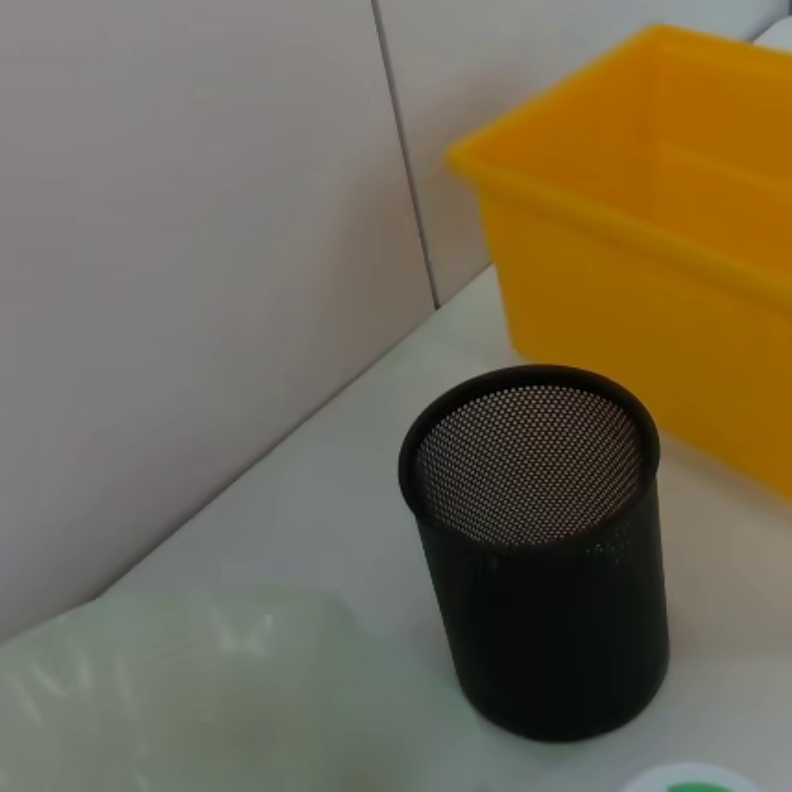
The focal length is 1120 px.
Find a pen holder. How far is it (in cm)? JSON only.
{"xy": [540, 552], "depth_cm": 32.6}
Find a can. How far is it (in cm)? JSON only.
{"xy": [562, 626], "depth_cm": 34.9}
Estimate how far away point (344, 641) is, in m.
0.374
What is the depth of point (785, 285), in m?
0.368
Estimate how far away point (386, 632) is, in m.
0.438
